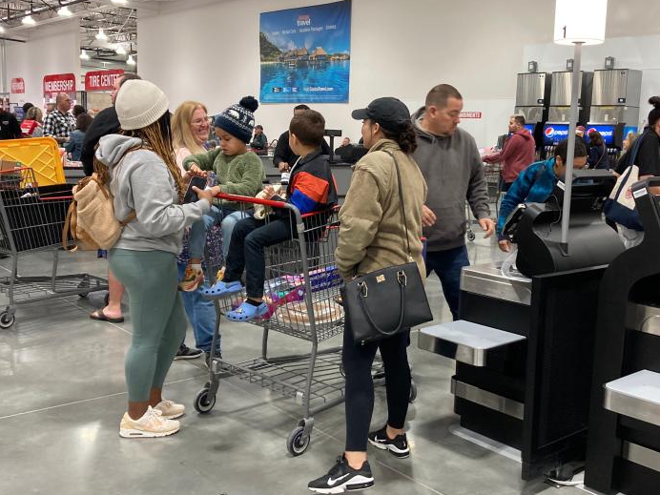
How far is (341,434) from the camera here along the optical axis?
3.45m

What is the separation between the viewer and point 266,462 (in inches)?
124

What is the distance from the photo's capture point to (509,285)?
3126mm

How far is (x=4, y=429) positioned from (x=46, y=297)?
2.23 metres

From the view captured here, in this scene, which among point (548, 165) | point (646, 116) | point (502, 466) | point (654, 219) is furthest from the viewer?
point (646, 116)

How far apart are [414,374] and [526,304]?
4.72 feet

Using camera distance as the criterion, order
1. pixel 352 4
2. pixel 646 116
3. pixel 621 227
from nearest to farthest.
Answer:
1. pixel 621 227
2. pixel 646 116
3. pixel 352 4

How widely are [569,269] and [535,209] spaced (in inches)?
11.8

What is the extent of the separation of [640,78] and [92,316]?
9.45 m

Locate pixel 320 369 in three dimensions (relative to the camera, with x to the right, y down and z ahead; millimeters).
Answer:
(-52, 739, 4226)

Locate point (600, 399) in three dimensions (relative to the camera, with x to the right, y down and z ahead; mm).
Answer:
(1105, 619, 2787)

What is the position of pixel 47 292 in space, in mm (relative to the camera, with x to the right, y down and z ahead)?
(-2407, 383, 6092)

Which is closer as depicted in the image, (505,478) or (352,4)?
(505,478)

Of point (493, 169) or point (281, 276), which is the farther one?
point (493, 169)

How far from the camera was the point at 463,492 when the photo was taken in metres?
2.86

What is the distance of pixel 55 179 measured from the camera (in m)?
5.51

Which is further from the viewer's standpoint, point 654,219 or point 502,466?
point 502,466

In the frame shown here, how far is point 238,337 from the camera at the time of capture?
5109 mm

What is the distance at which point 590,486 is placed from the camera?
2863mm

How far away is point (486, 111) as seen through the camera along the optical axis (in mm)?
13376

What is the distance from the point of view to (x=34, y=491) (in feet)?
9.40

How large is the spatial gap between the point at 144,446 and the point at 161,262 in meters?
0.89

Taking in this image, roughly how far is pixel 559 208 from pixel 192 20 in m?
19.6
